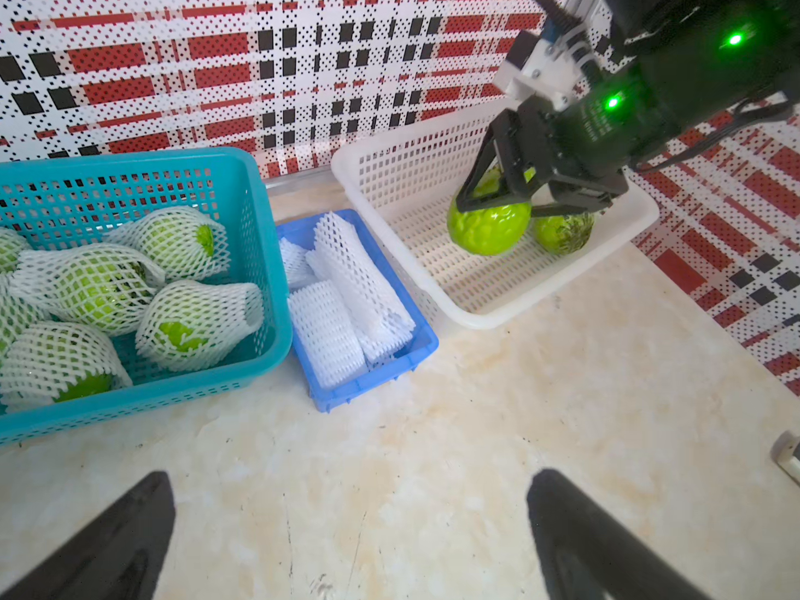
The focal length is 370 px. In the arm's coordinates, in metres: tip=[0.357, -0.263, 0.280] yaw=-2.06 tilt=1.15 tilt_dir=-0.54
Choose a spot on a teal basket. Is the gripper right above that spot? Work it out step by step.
Teal basket: pixel (91, 189)
Where the gripper would land: (312, 566)
Gap right in the image ≈ -0.257 m
Gap up in the image ≈ 0.297 m
Image right, in the arm's axes = (cos(yaw), sin(yaw)) = (cos(-2.06), sin(-2.06)) = (-0.470, -0.883)
Image up, in the arm's axes = (-sin(yaw), cos(yaw)) = (0.883, -0.470)
Move = gap right * image right + gap up * image up = -0.257 * (-0.470, -0.883) + 0.297 * (0.883, -0.470) = (0.383, 0.087) m
Goal = tip + move = (0.357, -0.263) + (0.383, 0.087) = (0.740, -0.176) m
Length of the move = sqrt(0.383^2 + 0.087^2) = 0.393 m
Lined up (within 0.02 m)? 0.393 >= 0.02, so no
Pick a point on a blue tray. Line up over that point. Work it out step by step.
Blue tray: pixel (298, 233)
Where the gripper would land: (312, 566)
Gap right in the image ≈ -0.037 m
Gap up in the image ≈ 0.294 m
Image right, in the arm's axes = (cos(yaw), sin(yaw)) = (cos(-2.06), sin(-2.06)) = (-0.470, -0.883)
Image up, in the arm's axes = (-sin(yaw), cos(yaw)) = (0.883, -0.470)
Move = gap right * image right + gap up * image up = -0.037 * (-0.470, -0.883) + 0.294 * (0.883, -0.470) = (0.277, -0.106) m
Goal = tip + move = (0.357, -0.263) + (0.277, -0.106) = (0.634, -0.369) m
Length of the move = sqrt(0.277^2 + (-0.106)^2) = 0.297 m
Lined up before moving (within 0.02 m)? 0.297 >= 0.02, so no
